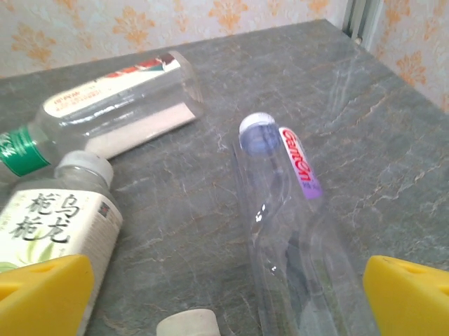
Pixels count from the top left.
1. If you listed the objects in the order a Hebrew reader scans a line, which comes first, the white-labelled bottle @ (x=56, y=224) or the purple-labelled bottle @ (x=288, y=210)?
the purple-labelled bottle
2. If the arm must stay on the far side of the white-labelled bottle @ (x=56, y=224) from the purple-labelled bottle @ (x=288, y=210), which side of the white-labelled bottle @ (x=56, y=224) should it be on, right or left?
left
